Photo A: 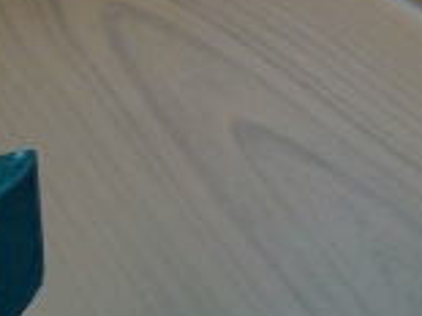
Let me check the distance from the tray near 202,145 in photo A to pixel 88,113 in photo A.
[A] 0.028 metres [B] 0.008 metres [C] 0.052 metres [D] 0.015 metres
C
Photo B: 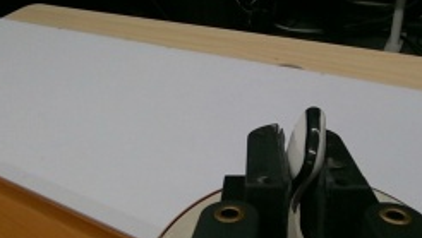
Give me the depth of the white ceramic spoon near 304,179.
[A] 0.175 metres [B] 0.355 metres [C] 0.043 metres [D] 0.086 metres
D
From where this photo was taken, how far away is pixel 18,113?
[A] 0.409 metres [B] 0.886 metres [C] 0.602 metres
A
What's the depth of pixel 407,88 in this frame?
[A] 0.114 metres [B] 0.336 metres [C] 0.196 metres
B
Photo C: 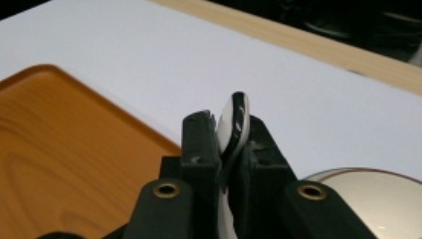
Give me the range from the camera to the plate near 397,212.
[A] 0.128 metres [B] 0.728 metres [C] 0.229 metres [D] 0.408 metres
C
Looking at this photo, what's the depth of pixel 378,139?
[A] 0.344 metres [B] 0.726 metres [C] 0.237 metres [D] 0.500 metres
A
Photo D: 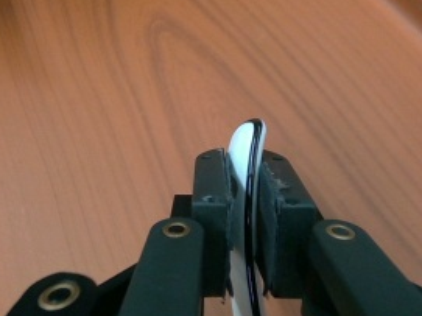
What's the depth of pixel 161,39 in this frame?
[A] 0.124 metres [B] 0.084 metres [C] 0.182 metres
C
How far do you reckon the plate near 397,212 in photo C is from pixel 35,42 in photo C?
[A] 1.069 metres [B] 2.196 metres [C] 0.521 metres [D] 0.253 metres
C
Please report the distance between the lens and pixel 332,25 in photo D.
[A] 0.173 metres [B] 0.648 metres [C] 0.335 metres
A
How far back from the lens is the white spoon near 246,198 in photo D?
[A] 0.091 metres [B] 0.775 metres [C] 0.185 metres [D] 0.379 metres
A
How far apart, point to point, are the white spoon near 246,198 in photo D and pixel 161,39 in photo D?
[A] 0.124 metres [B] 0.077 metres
A
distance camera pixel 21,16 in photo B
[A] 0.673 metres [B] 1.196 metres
A
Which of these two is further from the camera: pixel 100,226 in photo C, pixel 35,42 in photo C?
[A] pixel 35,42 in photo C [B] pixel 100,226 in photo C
A
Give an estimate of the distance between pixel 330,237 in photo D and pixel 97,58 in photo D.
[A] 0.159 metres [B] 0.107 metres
A
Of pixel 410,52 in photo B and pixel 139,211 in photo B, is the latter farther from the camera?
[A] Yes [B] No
B
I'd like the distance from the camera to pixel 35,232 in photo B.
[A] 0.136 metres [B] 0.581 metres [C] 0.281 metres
C
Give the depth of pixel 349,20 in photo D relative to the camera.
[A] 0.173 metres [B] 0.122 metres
A
